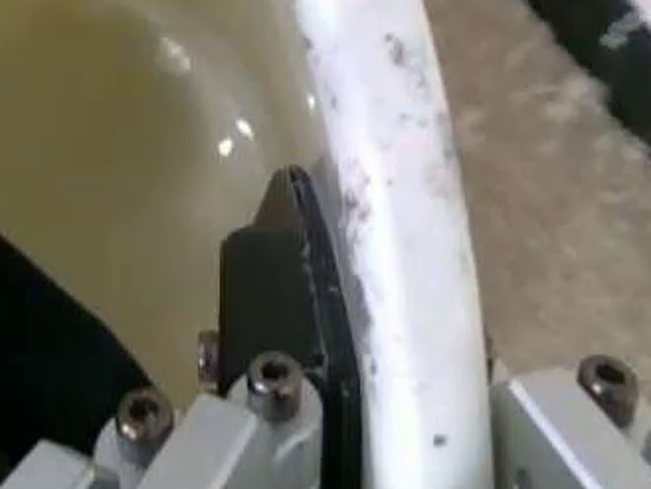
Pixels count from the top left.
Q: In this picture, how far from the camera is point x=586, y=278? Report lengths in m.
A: roughly 0.373 m
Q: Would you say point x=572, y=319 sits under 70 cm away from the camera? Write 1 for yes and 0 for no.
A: 1
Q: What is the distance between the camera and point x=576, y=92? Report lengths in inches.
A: roughly 14.6 in
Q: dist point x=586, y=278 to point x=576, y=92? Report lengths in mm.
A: roughly 77 mm
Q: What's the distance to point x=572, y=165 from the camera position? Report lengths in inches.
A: roughly 14.6 in
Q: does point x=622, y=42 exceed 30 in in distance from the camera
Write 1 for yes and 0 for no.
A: 0
